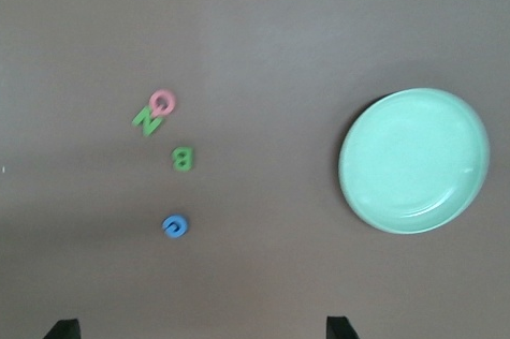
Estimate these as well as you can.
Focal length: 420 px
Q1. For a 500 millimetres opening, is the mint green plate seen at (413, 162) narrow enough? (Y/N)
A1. Y

